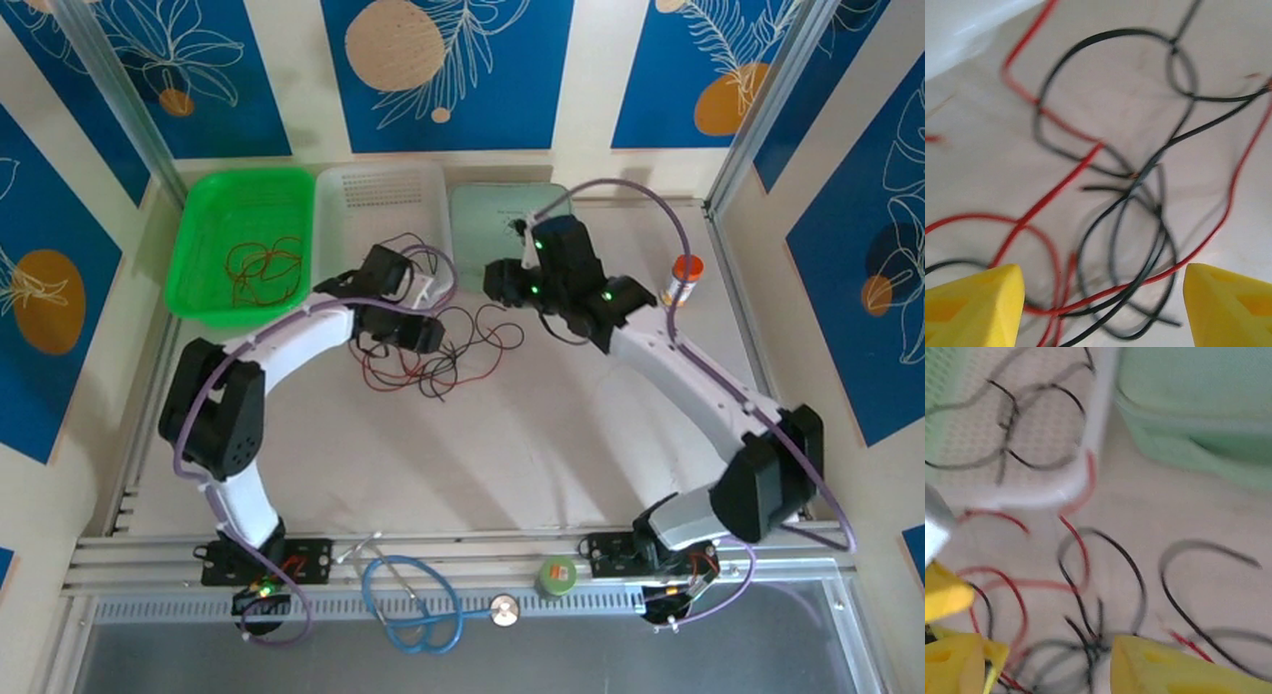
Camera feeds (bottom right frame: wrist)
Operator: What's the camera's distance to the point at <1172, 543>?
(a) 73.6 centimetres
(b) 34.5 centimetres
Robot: (b) 34.5 centimetres
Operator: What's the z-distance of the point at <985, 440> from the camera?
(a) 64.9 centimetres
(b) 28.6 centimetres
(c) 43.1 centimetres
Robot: (c) 43.1 centimetres
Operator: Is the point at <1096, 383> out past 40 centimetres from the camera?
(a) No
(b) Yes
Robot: (a) No
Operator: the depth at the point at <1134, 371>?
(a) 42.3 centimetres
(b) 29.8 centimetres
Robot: (b) 29.8 centimetres
